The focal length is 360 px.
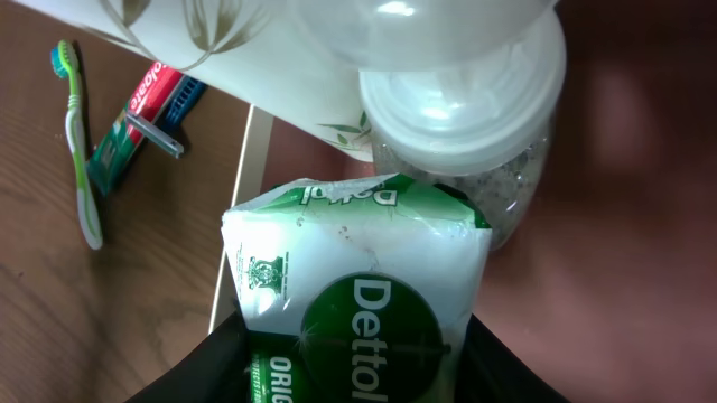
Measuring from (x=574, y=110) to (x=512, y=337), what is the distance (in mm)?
115

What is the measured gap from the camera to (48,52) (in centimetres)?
32.6

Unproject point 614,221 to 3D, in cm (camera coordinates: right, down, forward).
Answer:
(11.9, 1.0, 16.6)

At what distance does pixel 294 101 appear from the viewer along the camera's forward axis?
9.7cm

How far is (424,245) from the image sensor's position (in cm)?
6.7

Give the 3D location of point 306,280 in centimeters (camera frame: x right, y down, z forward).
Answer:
(-1.0, 1.6, 7.1)

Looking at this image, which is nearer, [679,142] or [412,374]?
[412,374]

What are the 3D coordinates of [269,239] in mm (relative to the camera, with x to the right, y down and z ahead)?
(-17, 8, 72)

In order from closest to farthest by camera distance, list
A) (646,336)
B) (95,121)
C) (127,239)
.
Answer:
1. (646,336)
2. (127,239)
3. (95,121)

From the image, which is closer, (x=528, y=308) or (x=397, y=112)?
(x=397, y=112)

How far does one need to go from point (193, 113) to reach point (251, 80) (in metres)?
0.203

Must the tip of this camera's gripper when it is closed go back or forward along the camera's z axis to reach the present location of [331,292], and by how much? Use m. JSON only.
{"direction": "back", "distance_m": 0.024}

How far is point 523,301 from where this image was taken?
175 mm

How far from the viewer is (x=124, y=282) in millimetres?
265

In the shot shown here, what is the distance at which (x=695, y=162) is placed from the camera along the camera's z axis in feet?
0.519

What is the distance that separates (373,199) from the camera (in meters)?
0.074

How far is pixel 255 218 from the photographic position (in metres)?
0.073

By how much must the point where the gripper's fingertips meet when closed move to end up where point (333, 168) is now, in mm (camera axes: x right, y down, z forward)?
(-12, -53, 115)

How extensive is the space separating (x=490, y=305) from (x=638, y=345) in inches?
2.46

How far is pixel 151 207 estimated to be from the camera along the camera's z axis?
0.264 meters

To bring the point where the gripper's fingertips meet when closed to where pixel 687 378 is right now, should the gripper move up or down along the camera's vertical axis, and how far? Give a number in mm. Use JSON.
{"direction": "down", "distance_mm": 40}

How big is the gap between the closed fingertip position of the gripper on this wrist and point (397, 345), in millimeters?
28

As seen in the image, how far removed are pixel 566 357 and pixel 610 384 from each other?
0.019 m

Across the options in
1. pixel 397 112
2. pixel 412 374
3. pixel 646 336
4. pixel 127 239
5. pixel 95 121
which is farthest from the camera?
pixel 95 121

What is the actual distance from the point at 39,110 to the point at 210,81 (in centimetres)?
35.0

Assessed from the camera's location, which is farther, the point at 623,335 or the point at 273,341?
the point at 623,335
